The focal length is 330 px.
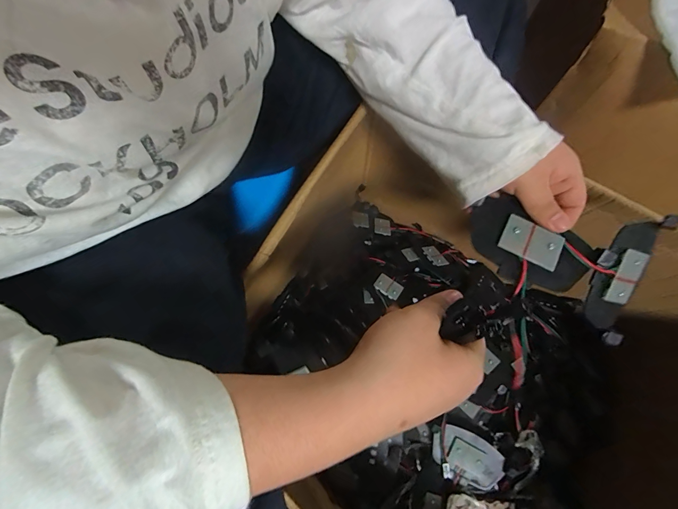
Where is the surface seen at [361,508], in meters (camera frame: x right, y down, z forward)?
(0.029, 0.331, 0.436)

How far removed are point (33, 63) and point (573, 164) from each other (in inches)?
12.84

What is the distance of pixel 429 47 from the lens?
0.858 feet

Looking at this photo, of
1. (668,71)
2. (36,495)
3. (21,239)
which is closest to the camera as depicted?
(36,495)

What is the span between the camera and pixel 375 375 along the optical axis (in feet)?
0.553

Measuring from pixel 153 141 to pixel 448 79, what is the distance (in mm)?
215

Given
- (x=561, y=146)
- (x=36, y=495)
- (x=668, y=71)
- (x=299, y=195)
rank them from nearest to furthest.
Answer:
1. (x=36, y=495)
2. (x=561, y=146)
3. (x=299, y=195)
4. (x=668, y=71)

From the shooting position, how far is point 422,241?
2.142ft

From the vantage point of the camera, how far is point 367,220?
660 mm

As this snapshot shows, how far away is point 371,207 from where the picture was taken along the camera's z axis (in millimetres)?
709

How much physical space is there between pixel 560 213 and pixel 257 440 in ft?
0.891

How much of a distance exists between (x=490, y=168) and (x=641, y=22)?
35.8 cm

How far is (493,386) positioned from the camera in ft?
1.631

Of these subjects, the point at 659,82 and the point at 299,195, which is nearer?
the point at 299,195

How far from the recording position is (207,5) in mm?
161

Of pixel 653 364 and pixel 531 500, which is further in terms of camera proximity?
pixel 653 364

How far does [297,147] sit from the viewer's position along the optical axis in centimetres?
43.4

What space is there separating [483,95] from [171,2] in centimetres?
20.9

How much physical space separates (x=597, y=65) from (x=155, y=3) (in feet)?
1.833

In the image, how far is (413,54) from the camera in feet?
0.876

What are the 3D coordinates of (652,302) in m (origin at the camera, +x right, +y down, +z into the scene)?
(0.410, 0.063, 0.438)

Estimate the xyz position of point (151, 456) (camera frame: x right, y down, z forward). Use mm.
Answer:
(-77, 83, 137)

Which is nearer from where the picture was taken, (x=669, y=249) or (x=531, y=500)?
(x=669, y=249)
